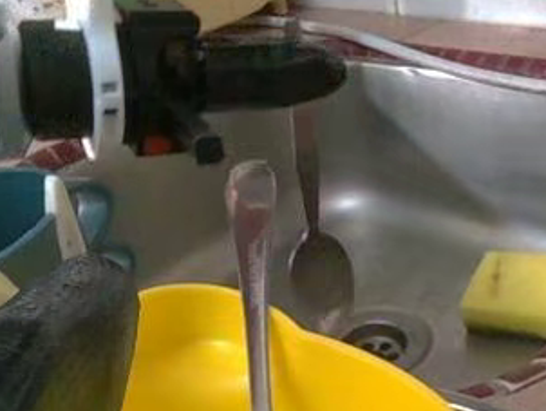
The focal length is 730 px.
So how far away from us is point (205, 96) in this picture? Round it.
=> About 31 cm from the camera.
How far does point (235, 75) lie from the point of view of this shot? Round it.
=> 31 cm, roughly.
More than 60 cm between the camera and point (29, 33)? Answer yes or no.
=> no
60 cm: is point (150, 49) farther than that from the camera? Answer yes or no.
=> no
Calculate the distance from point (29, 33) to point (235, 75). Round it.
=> Roughly 8 cm.
